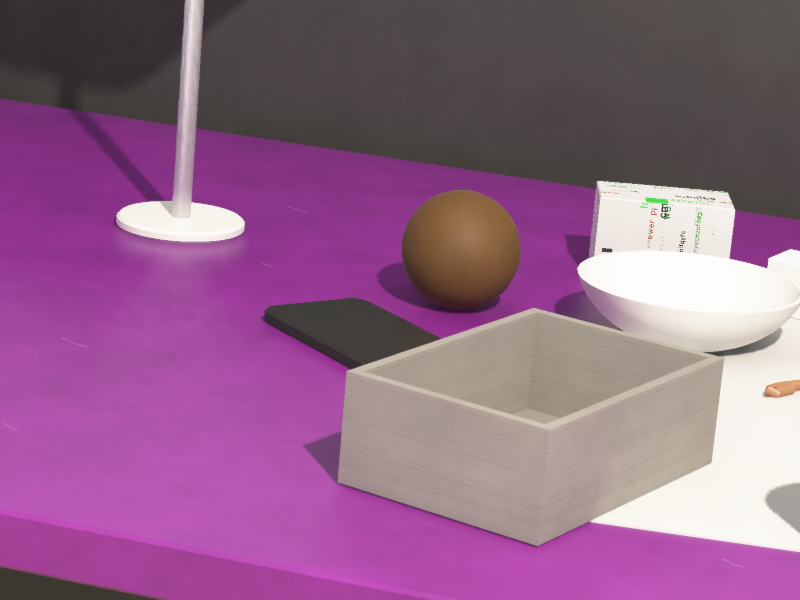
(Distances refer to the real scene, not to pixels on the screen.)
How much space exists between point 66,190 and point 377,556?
68.2cm

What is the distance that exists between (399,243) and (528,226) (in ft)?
0.387

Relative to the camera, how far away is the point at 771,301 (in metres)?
1.599

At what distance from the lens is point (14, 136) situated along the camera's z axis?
77.10 inches

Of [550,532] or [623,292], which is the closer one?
[550,532]

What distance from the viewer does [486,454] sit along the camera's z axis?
4.030ft

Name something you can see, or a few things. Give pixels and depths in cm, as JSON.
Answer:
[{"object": "box", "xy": [661, 220], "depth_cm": 168.3}, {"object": "bin", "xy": [517, 454], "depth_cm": 121.8}]

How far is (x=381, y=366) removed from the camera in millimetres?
1281

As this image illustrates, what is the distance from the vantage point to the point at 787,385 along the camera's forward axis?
1.482 metres

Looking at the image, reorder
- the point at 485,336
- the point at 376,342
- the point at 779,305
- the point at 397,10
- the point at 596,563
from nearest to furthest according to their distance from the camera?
the point at 596,563 < the point at 485,336 < the point at 376,342 < the point at 779,305 < the point at 397,10

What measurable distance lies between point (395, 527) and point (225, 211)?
563 mm

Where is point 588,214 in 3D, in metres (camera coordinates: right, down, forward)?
(0.134, -0.061, 1.872)

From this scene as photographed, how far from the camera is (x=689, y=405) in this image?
132.1 cm

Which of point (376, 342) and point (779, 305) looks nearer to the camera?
point (376, 342)

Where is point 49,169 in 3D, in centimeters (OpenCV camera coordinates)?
(-24.9, -9.3, 186.6)

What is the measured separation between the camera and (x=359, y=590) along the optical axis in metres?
1.165

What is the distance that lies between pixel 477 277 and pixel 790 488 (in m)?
0.302

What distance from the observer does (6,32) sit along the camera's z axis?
6.891 ft
